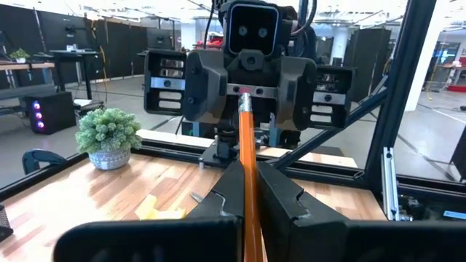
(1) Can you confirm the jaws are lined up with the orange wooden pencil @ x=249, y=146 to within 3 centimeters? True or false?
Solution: true
